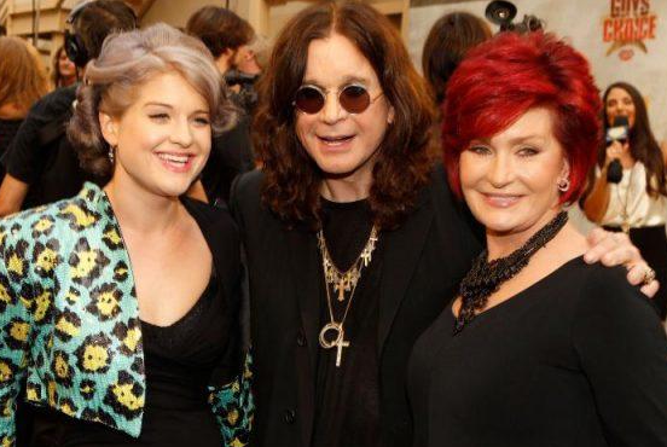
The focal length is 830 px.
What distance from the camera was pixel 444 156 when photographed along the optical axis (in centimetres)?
213

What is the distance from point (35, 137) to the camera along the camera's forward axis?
343cm

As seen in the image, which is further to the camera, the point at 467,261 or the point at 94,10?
the point at 94,10

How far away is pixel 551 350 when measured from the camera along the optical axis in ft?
5.52

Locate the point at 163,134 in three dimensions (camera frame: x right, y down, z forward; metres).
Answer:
(-0.47, -0.24, 2.27)

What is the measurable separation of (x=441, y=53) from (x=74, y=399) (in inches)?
92.8

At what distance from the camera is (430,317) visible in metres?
2.29

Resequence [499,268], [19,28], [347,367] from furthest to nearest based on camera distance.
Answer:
[19,28]
[347,367]
[499,268]

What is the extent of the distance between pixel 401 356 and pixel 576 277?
2.22ft

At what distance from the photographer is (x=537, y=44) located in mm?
1896

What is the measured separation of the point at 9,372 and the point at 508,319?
1.37m

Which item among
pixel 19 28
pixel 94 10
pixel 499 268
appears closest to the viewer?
pixel 499 268

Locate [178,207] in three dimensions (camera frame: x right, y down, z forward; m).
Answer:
(-0.47, -0.05, 2.53)

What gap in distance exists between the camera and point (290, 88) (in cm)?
242

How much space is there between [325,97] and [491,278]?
2.46 feet

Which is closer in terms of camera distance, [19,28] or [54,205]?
[54,205]

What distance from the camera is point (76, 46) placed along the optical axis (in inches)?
133

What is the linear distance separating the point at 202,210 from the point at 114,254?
0.40m

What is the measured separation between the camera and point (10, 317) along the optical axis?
7.27 ft

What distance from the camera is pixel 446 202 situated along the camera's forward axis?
2431 millimetres

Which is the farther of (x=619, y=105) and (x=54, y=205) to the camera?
(x=619, y=105)

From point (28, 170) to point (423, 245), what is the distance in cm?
196

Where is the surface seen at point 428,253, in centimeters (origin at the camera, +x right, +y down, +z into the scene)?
(27, 8, 234)
